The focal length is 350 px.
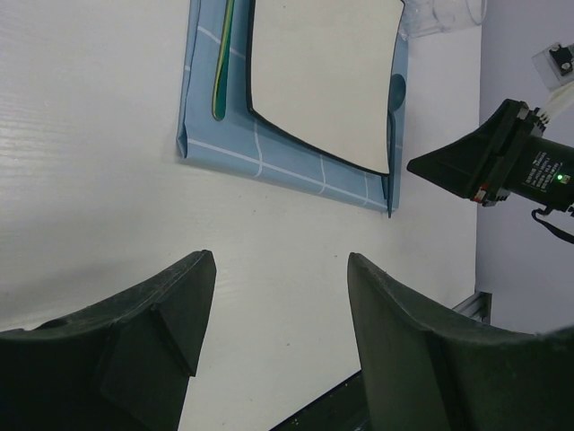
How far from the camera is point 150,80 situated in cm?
21.8

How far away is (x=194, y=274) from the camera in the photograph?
11.8cm

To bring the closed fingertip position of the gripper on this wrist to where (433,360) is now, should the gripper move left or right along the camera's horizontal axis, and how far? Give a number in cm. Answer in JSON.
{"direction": "right", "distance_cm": 2.8}

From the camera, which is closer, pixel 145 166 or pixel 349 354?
pixel 145 166

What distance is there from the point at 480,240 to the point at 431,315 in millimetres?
845

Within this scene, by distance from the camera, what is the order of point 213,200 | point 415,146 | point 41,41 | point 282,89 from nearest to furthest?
1. point 41,41
2. point 213,200
3. point 282,89
4. point 415,146

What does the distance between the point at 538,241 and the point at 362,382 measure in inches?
22.02

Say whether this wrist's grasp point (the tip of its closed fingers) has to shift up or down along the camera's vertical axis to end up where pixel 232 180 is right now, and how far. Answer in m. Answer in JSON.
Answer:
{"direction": "up", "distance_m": 0.045}

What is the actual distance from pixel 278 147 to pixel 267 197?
1.69 inches

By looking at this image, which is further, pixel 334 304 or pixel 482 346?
pixel 334 304

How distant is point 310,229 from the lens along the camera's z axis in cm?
34.0

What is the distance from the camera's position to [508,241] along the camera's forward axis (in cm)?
77.7

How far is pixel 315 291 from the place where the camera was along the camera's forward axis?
35.0cm

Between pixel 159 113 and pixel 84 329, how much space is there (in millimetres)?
185

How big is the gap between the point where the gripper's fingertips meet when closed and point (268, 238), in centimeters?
15.0

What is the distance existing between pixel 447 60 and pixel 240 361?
58.3 centimetres

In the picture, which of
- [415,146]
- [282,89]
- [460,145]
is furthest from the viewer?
[415,146]

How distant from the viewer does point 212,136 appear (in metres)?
0.24

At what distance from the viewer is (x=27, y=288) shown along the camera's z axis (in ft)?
0.57

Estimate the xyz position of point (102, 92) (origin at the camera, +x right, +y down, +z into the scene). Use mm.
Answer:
(-107, -72, 198)

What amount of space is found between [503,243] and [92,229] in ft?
2.73

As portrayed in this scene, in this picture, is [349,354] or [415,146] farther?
[415,146]

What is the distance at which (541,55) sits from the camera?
31.3 centimetres

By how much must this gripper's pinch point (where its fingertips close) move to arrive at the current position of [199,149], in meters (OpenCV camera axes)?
(-0.056, -0.062, 0.082)

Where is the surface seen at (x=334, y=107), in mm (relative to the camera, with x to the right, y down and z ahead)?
(43, -108, 340)

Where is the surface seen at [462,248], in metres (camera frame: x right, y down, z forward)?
(0.337, 0.057, 0.687)

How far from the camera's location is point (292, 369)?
0.33 meters
